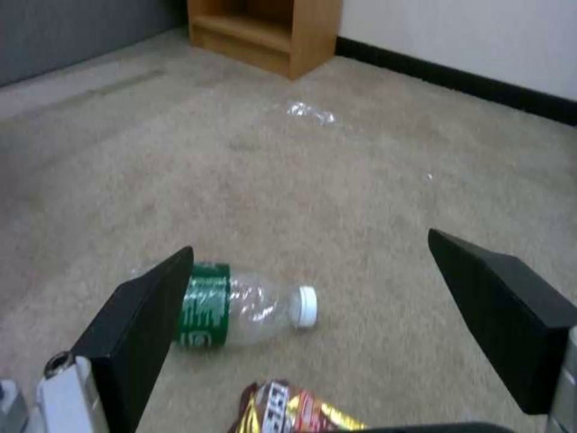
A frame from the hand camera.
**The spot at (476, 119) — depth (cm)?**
78.3 centimeters

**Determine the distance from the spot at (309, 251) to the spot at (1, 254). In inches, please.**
14.7 inches

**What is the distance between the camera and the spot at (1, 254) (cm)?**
34.9 centimeters

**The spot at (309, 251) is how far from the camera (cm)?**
40.2 centimeters

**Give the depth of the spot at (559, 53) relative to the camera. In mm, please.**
781 millimeters

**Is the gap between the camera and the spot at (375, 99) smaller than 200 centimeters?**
yes

